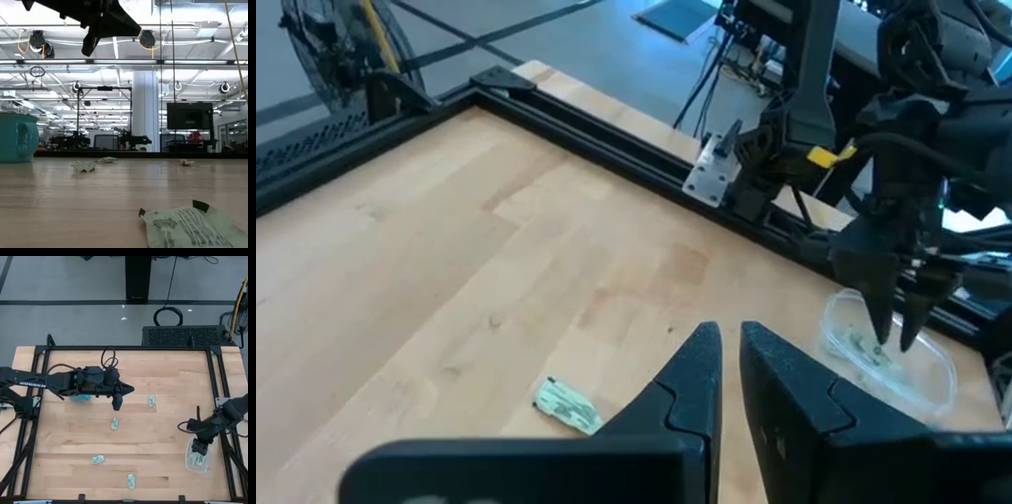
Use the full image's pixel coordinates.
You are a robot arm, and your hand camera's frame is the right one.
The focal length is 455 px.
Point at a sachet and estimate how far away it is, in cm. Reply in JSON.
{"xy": [567, 403], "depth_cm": 33.3}
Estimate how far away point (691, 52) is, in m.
3.405
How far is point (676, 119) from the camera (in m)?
2.586
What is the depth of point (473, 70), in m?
2.193
